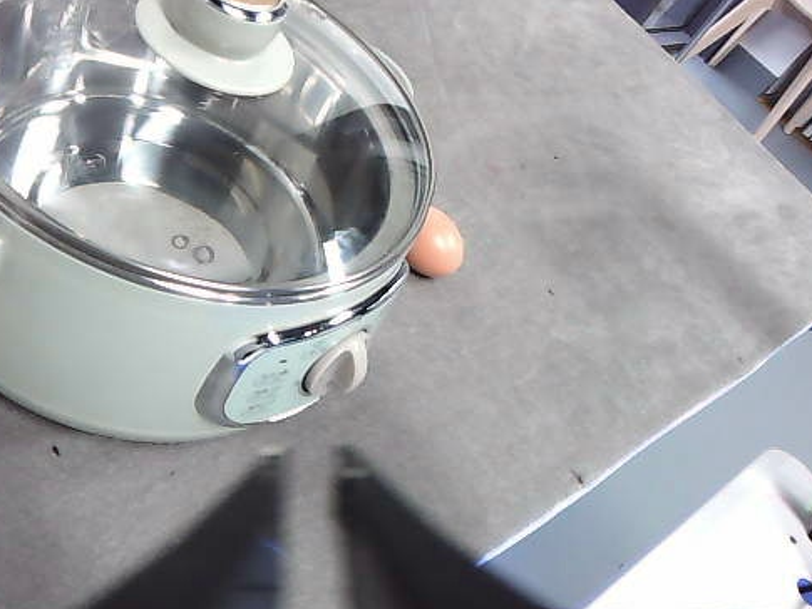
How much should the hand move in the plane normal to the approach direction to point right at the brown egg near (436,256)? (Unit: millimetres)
right 88 millimetres, down 74 millimetres

